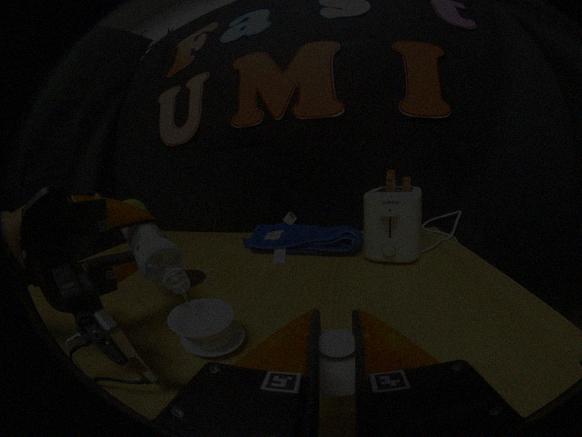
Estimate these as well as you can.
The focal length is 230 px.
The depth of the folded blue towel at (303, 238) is 23.3 inches.
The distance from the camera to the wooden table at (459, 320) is 8.0 inches.
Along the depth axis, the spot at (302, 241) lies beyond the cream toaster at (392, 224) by 7.0 inches.
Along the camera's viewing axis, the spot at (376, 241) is 17.2 inches out.
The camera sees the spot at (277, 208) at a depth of 29.5 inches.
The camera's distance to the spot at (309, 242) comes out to 22.3 inches.
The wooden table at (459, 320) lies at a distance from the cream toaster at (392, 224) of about 9.7 inches.
